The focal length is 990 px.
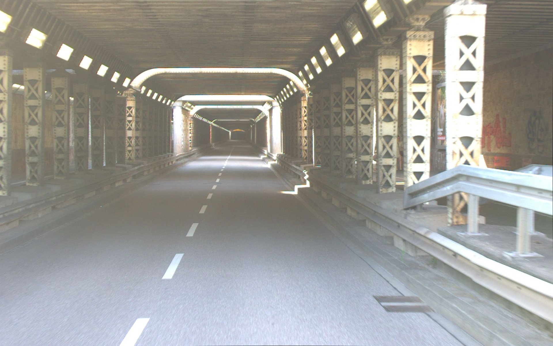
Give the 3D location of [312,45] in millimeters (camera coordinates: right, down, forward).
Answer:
(1166, -3792, 30559)

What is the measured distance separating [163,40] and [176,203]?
4801mm

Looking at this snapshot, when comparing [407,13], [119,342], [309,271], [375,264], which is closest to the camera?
[119,342]

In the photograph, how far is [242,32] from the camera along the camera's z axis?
87.5ft

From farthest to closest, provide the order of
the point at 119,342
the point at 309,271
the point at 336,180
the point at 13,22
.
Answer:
the point at 336,180, the point at 13,22, the point at 309,271, the point at 119,342

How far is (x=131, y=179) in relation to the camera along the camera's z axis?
118 ft

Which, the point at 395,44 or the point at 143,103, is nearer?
the point at 395,44

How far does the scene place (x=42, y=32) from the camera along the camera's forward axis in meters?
20.8

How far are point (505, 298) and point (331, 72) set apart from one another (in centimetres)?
2260

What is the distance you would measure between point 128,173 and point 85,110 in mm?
5235

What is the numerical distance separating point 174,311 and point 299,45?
70.2ft

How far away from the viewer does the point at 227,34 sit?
27.2 m

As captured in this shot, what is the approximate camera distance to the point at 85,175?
28.3m

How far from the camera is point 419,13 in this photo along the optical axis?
16303 millimetres

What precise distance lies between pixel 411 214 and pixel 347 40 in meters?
10.1

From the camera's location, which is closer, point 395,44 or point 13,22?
point 13,22

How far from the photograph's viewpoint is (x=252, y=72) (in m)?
43.8

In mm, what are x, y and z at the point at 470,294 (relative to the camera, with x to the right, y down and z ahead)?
(2075, 1313, 10467)

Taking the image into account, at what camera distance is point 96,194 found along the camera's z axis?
92.5 ft

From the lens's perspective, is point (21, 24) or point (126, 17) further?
point (126, 17)

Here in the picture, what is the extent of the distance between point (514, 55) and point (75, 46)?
599 inches

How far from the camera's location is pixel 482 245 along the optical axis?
1072cm

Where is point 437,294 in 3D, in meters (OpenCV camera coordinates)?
(1.76, 1.33, 10.62)
